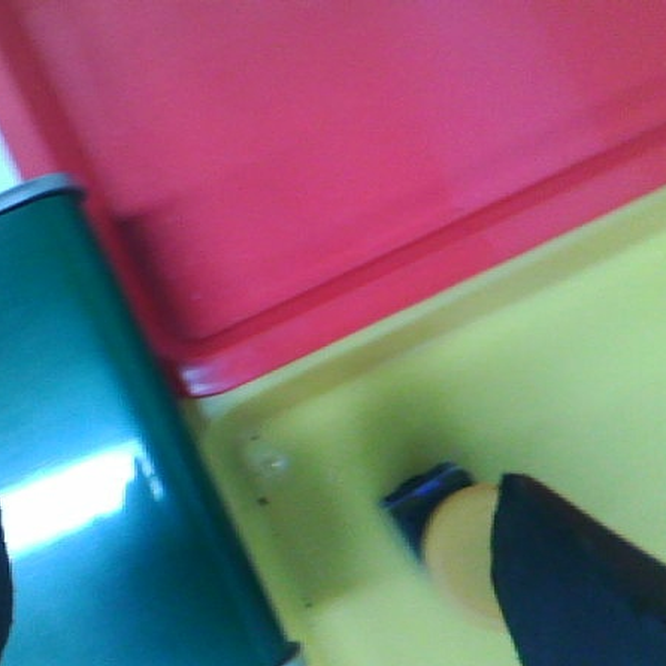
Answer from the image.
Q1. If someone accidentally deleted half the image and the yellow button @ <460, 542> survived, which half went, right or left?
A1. left

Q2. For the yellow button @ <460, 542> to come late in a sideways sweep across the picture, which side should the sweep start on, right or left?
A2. left

